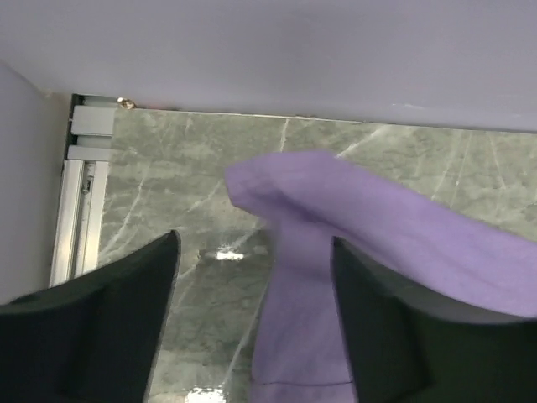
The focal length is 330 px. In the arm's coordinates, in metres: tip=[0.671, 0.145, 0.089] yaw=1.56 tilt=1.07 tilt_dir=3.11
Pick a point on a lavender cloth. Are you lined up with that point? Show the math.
Lavender cloth: pixel (314, 197)
Going straight down, the gripper lands at: (254, 249)
Error right in the picture ~ 0.037 m
Error up in the picture ~ 0.032 m
Picture right, in the arm's axes = (cos(yaw), sin(yaw)) = (cos(1.56), sin(1.56)) = (0.011, 1.000)
Picture up, in the arm's axes = (-sin(yaw), cos(yaw)) = (-1.000, 0.011)
Move = error right * picture right + error up * picture up = 0.037 * (0.011, 1.000) + 0.032 * (-1.000, 0.011) = (-0.032, 0.037) m
Target = tip + move = (0.671, 0.145) + (-0.032, 0.037) = (0.639, 0.182) m
Length of the move = sqrt((-0.032)**2 + 0.037**2) = 0.049 m
Lined up (within 0.02 m)? 0.049 >= 0.02, so no
